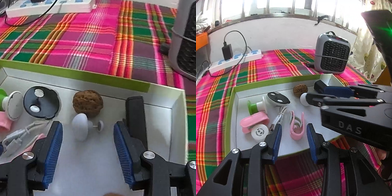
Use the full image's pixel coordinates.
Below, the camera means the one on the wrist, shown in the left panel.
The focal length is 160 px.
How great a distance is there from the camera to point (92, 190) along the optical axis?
12.5 cm

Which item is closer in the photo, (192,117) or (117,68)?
(192,117)

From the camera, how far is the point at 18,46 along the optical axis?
0.847 ft

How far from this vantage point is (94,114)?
16.2cm

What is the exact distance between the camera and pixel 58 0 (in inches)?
13.28

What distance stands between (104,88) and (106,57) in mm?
72

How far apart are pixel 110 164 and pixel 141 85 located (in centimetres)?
8.3

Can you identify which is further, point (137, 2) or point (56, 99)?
point (137, 2)

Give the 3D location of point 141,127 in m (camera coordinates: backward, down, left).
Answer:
(-0.131, 0.026, -0.038)

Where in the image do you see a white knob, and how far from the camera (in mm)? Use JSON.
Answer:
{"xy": [80, 123], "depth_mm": 140}

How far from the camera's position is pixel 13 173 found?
62mm

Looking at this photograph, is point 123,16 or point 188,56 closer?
point 188,56

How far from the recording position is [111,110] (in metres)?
0.172

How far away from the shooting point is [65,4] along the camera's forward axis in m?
0.317

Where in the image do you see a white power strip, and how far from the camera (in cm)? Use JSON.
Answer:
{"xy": [70, 6], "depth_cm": 31.8}

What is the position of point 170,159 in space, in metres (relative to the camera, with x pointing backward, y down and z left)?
(-0.131, 0.060, -0.070)

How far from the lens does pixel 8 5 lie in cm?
43.1

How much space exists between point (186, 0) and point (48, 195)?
24.2 cm

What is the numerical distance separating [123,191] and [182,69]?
0.528ft

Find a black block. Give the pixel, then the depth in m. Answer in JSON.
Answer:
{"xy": [135, 118], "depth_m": 0.137}
